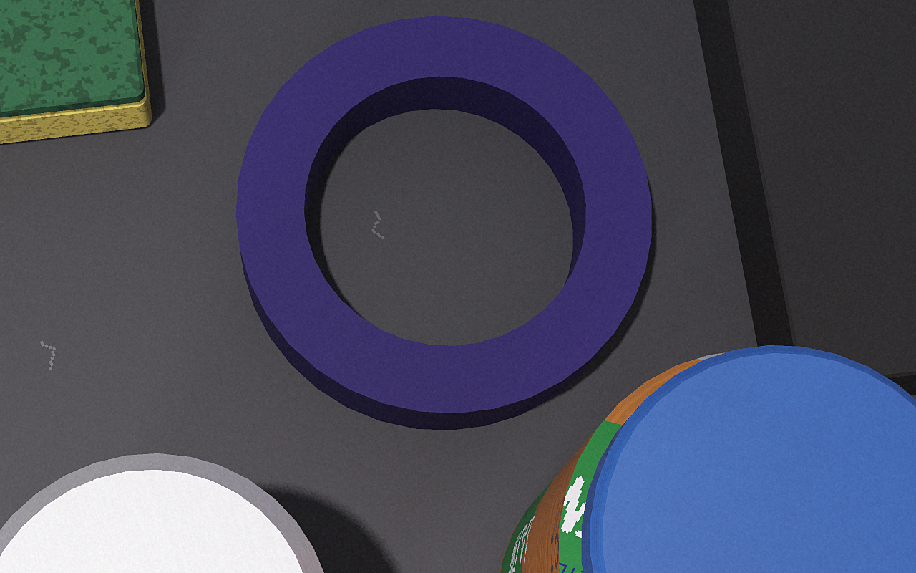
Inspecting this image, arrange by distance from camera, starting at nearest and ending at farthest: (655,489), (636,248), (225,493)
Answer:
(655,489)
(225,493)
(636,248)

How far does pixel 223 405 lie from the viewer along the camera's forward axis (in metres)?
0.446

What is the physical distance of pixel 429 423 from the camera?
0.440 m

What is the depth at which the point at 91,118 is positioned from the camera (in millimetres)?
451

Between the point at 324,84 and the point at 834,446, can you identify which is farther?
the point at 324,84

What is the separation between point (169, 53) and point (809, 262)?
190 millimetres

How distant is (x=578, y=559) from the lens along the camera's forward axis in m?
0.314

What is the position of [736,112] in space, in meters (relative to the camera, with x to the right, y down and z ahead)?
(0.078, -0.048, 0.457)

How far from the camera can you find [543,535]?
345 mm

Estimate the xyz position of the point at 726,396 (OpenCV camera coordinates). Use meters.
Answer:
(0.050, 0.021, 0.308)

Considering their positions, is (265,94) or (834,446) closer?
(834,446)

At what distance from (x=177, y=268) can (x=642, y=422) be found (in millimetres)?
189

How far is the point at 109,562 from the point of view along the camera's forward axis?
0.324 meters

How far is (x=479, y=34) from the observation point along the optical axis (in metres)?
0.455

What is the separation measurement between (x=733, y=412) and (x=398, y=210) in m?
0.177

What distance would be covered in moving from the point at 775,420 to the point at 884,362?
0.433ft

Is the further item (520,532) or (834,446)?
(520,532)

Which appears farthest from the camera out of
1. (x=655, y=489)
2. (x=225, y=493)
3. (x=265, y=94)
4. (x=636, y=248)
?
(x=265, y=94)

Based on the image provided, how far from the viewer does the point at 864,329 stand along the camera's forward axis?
16.96 inches

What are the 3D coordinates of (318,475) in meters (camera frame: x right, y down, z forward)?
(-0.038, 0.051, 0.443)

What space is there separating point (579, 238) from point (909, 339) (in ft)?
0.302

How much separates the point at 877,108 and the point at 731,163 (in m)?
0.043

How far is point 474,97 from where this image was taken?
463mm
